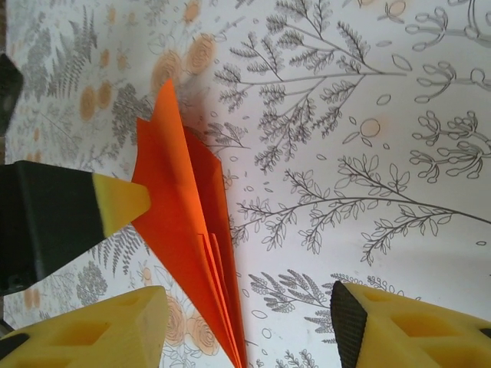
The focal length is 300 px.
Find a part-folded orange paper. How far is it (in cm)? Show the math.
Pixel: (185, 229)
Edges: (140, 233), (228, 221)
Size in the image = √((228 − 140)² + (233 − 221)²) = 89 px
Physical size ≈ 5.9 cm
Distance from the camera = focal length × physical size ÷ size in the image = 300 × 5.9 ÷ 89 = 19.9 cm
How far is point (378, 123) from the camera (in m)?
0.139
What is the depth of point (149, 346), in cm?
7.7
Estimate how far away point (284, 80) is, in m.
0.172
